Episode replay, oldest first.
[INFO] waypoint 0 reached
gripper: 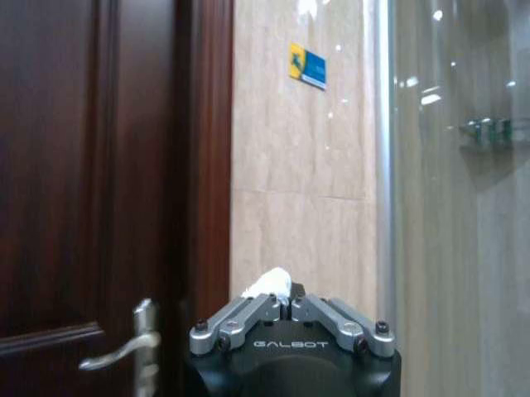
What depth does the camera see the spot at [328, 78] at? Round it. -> 69 cm
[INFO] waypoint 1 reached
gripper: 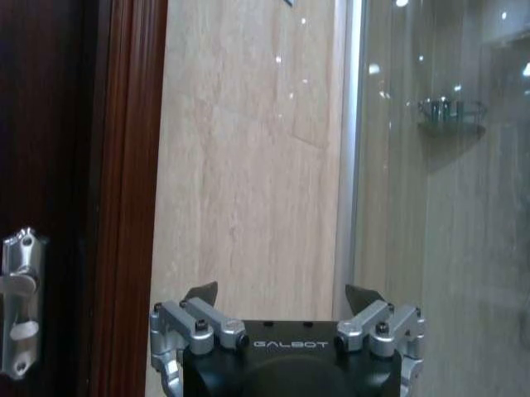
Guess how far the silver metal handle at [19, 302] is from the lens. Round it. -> 33 cm
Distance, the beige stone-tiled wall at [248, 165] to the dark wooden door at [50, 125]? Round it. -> 29 cm
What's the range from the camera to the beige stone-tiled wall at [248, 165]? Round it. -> 49 cm
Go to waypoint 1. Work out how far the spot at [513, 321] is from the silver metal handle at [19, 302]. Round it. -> 77 cm
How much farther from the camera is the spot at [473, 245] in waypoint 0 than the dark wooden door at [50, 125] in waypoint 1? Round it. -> 30 cm
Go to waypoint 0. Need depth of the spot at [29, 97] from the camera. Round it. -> 42 cm
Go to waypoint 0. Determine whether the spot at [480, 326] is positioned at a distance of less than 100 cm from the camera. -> yes
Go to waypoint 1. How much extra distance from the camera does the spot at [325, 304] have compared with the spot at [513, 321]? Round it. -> 20 cm
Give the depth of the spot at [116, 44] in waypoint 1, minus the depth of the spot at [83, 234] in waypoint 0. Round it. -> -13 cm
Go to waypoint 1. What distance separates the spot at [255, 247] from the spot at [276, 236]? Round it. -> 6 cm
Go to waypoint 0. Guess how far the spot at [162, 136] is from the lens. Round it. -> 53 cm
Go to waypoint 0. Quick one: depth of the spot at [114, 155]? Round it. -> 48 cm
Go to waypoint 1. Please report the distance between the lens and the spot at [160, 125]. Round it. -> 38 cm
